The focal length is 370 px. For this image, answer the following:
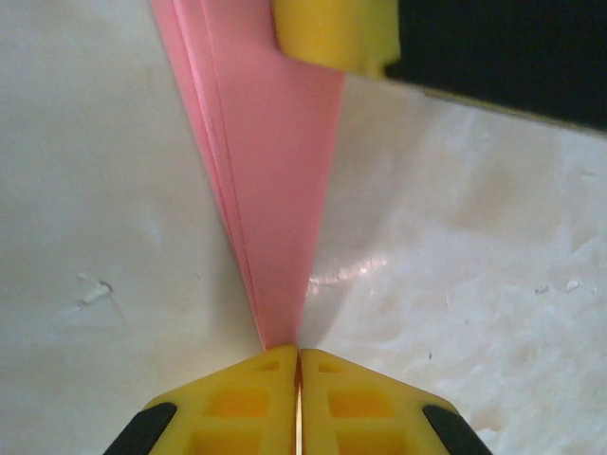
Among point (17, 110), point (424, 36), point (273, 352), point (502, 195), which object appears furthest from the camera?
point (502, 195)

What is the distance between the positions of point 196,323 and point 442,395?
0.08 meters

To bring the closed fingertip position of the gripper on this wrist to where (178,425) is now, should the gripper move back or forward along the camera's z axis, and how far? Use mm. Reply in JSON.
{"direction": "back", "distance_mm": 36}

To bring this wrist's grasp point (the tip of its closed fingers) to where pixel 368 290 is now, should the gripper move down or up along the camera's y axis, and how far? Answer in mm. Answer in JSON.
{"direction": "up", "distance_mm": 18}

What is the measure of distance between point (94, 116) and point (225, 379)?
5.6 centimetres

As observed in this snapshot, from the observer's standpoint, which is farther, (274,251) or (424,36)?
(274,251)

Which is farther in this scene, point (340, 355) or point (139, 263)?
point (340, 355)

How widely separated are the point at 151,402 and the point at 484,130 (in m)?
0.11

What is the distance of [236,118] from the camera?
7.8 centimetres

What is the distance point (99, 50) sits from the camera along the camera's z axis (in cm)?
6.7

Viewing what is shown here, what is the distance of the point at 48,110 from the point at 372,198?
71 mm

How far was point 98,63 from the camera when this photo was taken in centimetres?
6.7

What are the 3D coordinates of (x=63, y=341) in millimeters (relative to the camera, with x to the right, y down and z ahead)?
(-47, 22, 74)

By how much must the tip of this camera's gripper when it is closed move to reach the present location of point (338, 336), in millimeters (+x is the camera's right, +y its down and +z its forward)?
(10, -6, 5)

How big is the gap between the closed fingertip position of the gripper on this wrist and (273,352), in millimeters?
12

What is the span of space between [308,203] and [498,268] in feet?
0.23

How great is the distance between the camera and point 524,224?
11.9 centimetres

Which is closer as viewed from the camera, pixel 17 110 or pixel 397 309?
pixel 17 110

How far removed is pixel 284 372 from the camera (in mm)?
76

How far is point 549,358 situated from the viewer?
13.8 cm

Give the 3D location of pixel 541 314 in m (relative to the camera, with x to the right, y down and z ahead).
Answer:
(0.086, 0.030, 0.131)

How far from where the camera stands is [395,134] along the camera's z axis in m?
0.09

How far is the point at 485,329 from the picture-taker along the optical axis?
0.12 metres

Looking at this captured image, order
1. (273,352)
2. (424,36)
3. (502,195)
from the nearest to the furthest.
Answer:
(424,36), (273,352), (502,195)

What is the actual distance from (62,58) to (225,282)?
5.3 cm

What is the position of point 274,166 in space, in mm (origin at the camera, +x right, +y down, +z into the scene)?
(-5, -14, 83)

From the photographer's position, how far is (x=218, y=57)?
0.07 m
